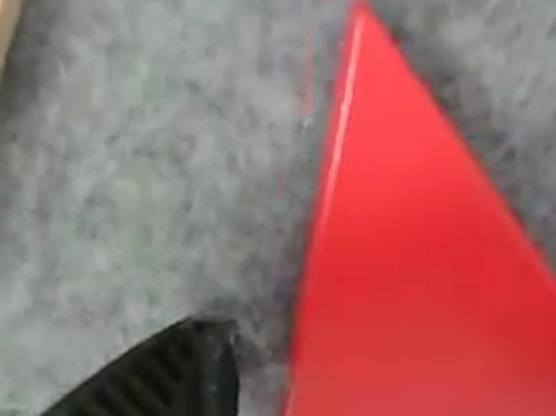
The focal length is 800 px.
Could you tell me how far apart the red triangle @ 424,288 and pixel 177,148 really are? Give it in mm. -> The straight-line distance between the red triangle @ 424,288 and pixel 177,148 is 38 millimetres.
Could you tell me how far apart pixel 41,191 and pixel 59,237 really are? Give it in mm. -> The straight-line distance between pixel 41,191 and pixel 59,237 is 7 millimetres.
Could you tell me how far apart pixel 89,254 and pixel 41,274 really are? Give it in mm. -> The straight-line distance between pixel 89,254 and pixel 41,274 is 8 millimetres.
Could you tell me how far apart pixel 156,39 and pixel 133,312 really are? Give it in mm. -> The straight-line distance between pixel 156,39 and pixel 133,312 is 41 millimetres.
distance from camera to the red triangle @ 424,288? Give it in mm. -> The distance from the camera to the red triangle @ 424,288 is 106 millimetres.
